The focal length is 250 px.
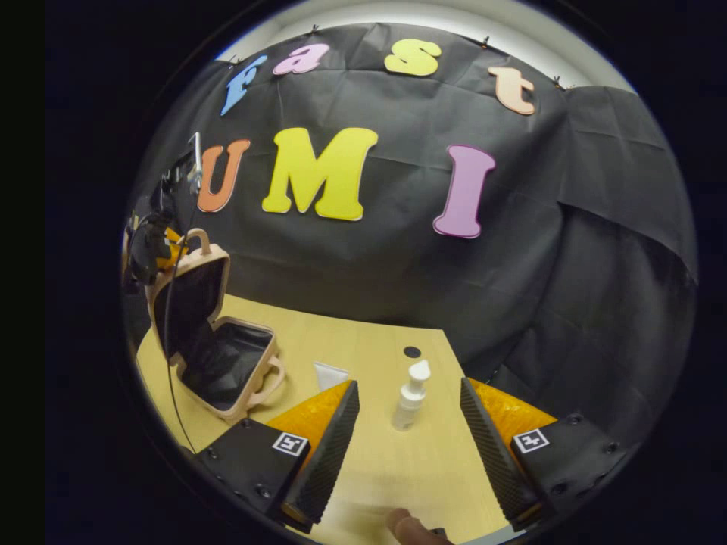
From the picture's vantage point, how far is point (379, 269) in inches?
28.71

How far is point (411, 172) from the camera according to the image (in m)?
0.618

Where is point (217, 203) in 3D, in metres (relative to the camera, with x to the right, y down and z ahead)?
(-0.573, -0.291, 0.752)

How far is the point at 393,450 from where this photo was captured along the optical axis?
1.107 ft

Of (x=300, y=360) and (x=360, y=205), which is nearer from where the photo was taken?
(x=300, y=360)

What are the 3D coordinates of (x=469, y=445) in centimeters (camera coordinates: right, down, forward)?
(19.1, 40.9, 33.1)

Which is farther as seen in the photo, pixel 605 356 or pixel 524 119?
pixel 524 119

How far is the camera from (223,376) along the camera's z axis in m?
0.467

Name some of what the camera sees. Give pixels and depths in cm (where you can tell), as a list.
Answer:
- cable (170,363)
- wooden table (370,469)
- pump bottle (408,397): 35.0 cm
- black cloth wall (393,265): 71.8 cm
- small beige suitcase (251,376)
- tube (329,375)

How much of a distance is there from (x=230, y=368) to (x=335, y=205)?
0.589m

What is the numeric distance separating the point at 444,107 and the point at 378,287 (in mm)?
711

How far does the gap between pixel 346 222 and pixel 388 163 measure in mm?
233

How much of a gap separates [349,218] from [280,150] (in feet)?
1.196

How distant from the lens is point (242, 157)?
68.5 cm

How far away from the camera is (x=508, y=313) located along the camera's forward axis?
2.523 ft

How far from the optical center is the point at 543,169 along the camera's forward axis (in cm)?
61.4

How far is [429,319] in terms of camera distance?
30.74 inches
